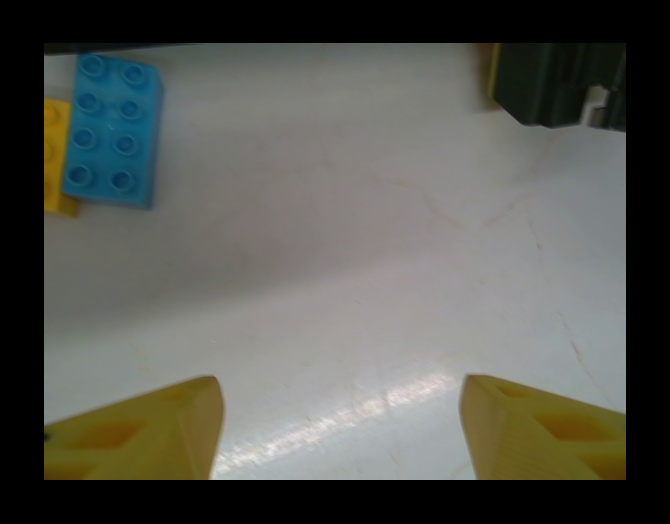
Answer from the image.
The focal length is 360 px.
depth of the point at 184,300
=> approximately 17.9 centimetres
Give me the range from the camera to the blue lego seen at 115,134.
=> approximately 15.7 centimetres
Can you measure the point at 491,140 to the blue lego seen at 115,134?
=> approximately 21.5 centimetres
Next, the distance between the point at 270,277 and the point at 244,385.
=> approximately 5.7 centimetres
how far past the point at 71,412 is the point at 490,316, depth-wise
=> approximately 6.3 centimetres
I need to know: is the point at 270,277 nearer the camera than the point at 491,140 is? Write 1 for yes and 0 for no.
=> 1
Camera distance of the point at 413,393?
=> approximately 21.0 centimetres
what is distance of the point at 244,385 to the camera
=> approximately 18.5 centimetres
